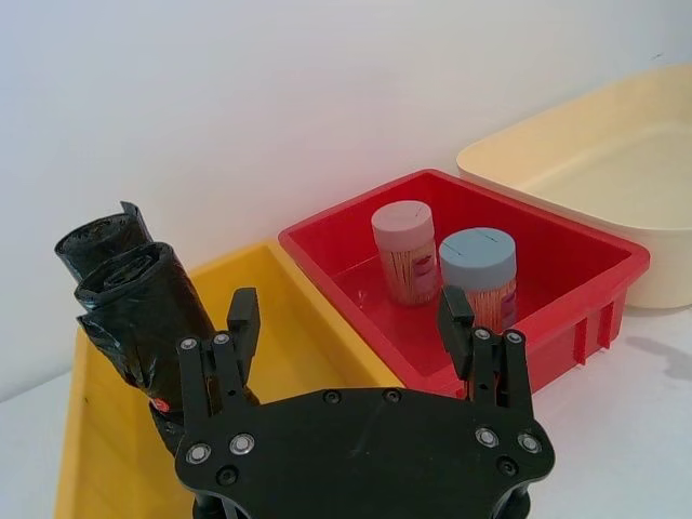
The distance from the camera to the yellow bin seen at x=92, y=453 is 0.23 m.
Point x=14, y=167 is at a depth of 0.33 m.
Relative to the camera, point x=443, y=204 sits at a depth of 0.43 m.
Of point x=141, y=398 and point x=242, y=216, the one with the larger depth is point x=242, y=216.
